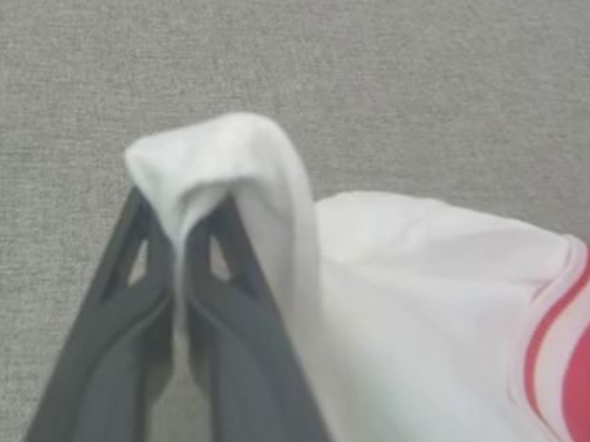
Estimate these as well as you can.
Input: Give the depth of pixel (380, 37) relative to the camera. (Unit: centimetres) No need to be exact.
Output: 28
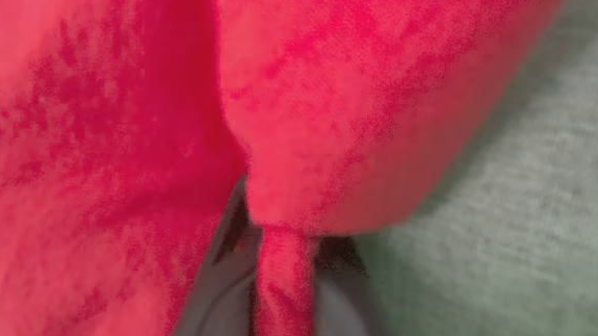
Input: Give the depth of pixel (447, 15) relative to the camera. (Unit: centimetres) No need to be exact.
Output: 6
